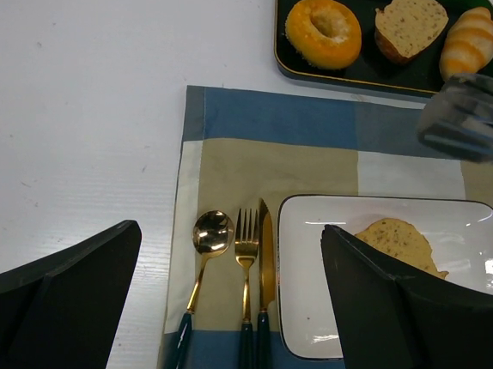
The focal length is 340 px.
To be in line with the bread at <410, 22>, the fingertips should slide 9 in to the right.
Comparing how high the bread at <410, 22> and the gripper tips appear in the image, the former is higher.
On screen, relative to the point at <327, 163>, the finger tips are lower.
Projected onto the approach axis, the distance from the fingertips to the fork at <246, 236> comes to 4 in.
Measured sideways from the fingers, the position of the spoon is 1 in to the left.
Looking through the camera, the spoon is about 13 in away.
